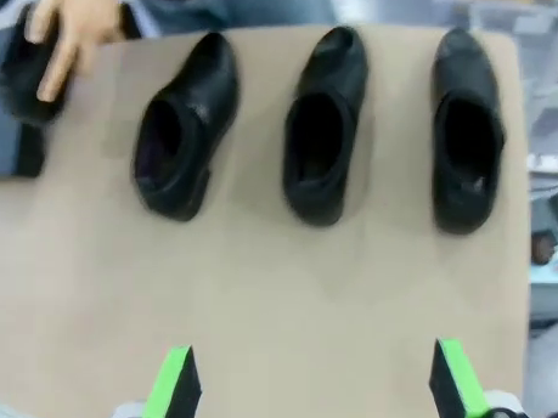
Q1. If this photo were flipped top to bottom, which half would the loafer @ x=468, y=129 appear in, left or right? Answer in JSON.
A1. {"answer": "right"}

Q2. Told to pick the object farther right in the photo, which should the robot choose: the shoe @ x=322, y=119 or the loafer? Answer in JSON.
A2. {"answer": "the loafer"}

